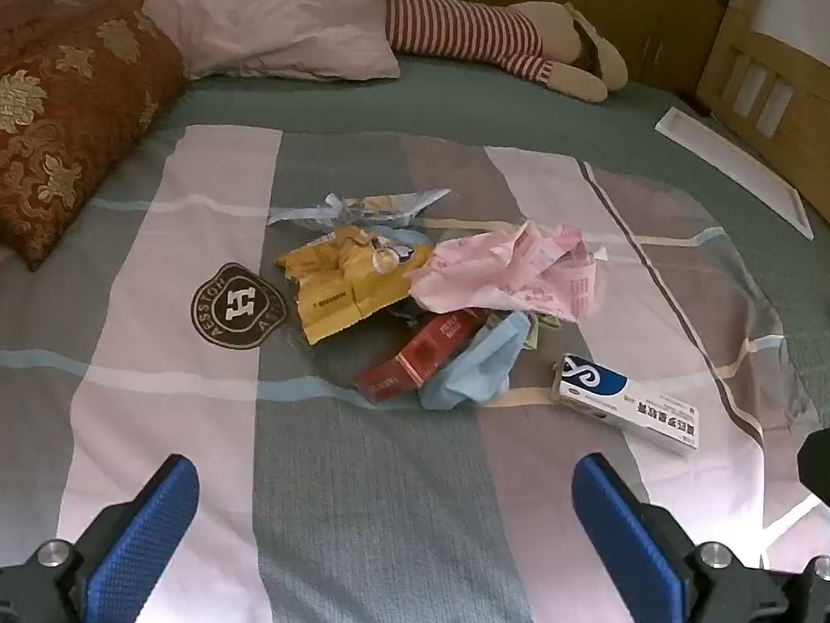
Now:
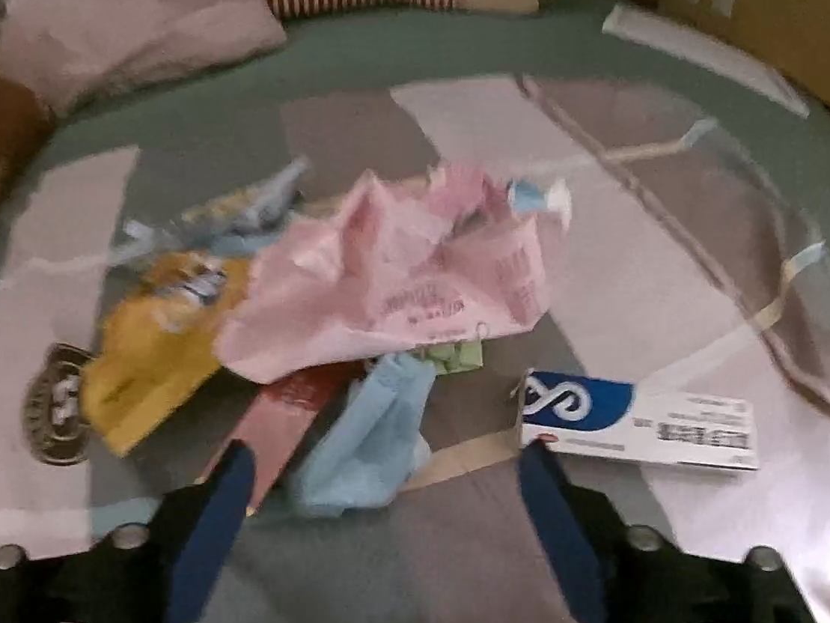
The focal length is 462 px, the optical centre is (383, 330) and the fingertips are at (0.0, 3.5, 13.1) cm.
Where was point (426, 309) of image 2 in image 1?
[534, 295]
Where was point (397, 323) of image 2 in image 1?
[521, 297]
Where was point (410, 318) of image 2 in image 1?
[527, 297]
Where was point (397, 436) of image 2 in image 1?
[505, 361]
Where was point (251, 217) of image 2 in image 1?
[405, 218]
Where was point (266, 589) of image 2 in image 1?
[400, 447]
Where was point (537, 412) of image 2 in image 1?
[570, 376]
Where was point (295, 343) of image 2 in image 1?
[465, 294]
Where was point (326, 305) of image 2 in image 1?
[490, 278]
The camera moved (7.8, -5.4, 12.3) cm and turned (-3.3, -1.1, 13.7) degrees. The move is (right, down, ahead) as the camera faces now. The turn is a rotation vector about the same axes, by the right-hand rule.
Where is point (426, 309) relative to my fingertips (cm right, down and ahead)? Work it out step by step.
Same point in image 1: (534, 295)
Lens distortion: too large to triangulate
Estimated depth ≈ 15.1 cm
Right of the camera = (x − centre x) × depth / focal length = (426 − 383) × 15.1 / 462 = 1.4 cm
Down from the camera = (y − centre y) × depth / focal length = (309 − 330) × 15.1 / 462 = -0.7 cm
From the fingertips = (right, down, depth) − fingertips = (1.4, -0.7, 15.1) − (0.0, 3.5, 13.1) = (1.4, -4.2, 2.0) cm
Between the fingers? no
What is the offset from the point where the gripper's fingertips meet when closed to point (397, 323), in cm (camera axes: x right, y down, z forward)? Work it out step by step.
Same point in image 1: (521, 297)
Lens distortion: too large to triangulate
Estimated depth ≈ 14.7 cm
Right of the camera = (x − centre x) × depth / focal length = (397 − 383) × 14.7 / 462 = 0.4 cm
Down from the camera = (y − centre y) × depth / focal length = (323 − 330) × 14.7 / 462 = -0.2 cm
From the fingertips = (right, down, depth) − fingertips = (0.4, -0.2, 14.7) − (0.0, 3.5, 13.1) = (0.4, -3.7, 1.6) cm
Between the fingers? no
